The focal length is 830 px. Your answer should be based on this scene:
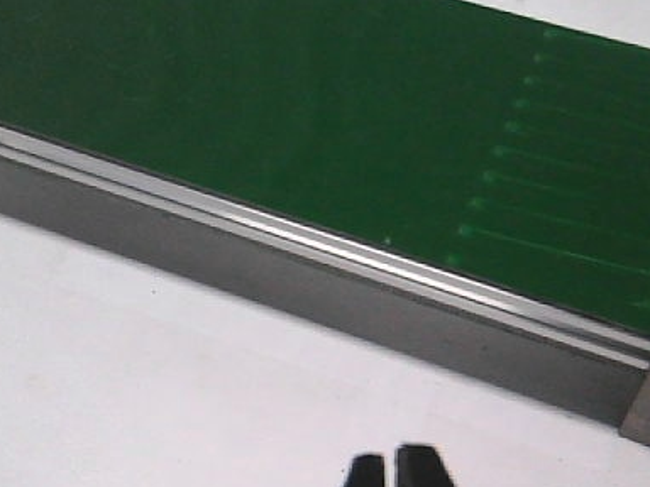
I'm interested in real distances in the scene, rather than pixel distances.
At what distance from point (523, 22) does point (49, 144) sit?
0.21 metres

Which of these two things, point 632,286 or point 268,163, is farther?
point 268,163

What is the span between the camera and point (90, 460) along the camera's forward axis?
0.34 m

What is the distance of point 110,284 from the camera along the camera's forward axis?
0.39 metres

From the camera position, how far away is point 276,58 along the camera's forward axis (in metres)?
0.37

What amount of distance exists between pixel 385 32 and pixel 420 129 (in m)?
0.06

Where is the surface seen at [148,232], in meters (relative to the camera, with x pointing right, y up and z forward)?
(-0.079, 0.005, 0.382)

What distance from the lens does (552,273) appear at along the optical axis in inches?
11.68

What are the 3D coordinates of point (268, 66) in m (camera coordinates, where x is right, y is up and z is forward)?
(-0.024, 0.076, 0.368)

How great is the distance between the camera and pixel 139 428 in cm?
34.4

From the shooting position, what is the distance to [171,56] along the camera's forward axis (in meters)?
0.38

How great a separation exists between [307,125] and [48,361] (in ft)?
0.49

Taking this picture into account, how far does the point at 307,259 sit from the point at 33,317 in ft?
0.44

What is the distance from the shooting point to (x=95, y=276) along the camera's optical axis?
391mm

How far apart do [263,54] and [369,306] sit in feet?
0.40

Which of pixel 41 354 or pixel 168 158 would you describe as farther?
pixel 41 354

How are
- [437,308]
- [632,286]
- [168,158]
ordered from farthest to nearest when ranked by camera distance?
1. [168,158]
2. [437,308]
3. [632,286]

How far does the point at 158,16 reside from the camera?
0.39 metres

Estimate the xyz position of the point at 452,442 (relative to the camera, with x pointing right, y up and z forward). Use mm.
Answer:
(52, -81, 333)

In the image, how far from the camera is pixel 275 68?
0.37 m

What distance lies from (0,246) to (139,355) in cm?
9.3

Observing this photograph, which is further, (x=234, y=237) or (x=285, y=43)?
(x=285, y=43)

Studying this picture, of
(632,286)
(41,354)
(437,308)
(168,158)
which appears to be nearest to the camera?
(632,286)
